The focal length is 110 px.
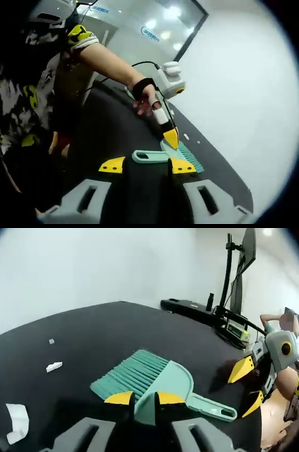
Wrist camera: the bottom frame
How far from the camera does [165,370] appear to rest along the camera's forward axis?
6.51 inches

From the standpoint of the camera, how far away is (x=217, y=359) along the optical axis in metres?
0.227

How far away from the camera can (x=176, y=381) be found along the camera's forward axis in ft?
0.485

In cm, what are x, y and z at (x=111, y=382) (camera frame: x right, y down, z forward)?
(-4.6, 5.3, 12.9)

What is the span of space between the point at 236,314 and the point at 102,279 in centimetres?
74.0

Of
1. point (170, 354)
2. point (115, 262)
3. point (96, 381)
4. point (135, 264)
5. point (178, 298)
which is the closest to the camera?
point (96, 381)

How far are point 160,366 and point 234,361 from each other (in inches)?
8.51

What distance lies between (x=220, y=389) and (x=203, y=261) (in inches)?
88.56

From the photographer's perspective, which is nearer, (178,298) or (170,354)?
(170,354)

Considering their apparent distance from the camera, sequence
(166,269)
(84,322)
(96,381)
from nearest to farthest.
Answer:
1. (96,381)
2. (84,322)
3. (166,269)

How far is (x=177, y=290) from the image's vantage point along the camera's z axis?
1308mm

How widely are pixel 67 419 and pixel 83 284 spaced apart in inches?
21.02

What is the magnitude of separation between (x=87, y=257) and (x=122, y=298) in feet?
1.159

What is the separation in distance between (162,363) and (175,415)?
0.117 m

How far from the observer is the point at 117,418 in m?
0.062

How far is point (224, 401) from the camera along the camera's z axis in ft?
0.405

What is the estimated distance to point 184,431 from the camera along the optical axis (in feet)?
0.153

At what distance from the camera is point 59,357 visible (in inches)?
5.78

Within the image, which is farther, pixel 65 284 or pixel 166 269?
pixel 166 269

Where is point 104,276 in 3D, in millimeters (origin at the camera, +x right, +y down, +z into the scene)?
(-232, -337, 495)

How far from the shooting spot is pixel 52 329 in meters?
0.226

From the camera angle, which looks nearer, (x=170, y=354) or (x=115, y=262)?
(x=170, y=354)

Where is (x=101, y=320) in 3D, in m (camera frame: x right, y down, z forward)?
(-0.146, -0.060, 0.324)
